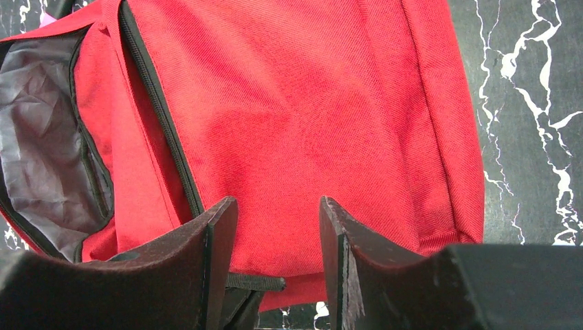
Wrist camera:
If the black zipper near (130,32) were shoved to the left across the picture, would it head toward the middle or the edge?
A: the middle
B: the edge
B

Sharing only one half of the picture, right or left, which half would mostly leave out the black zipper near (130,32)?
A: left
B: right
B

